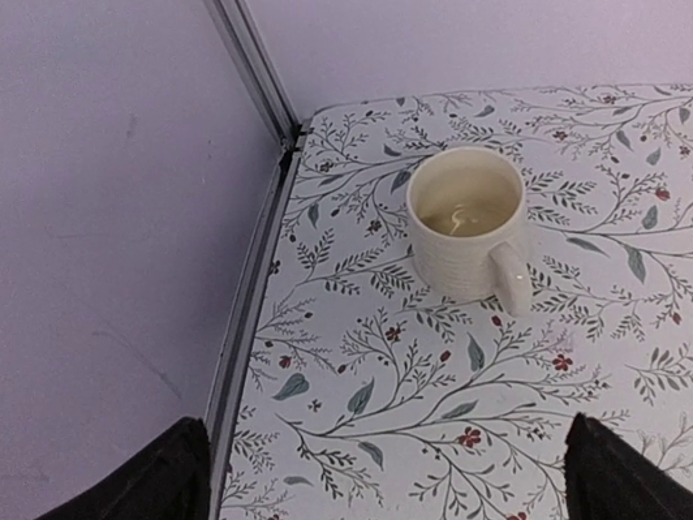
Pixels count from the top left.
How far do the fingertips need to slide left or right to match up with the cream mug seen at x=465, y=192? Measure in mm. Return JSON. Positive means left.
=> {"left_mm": -67}
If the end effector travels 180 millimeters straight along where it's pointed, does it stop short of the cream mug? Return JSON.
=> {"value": true}
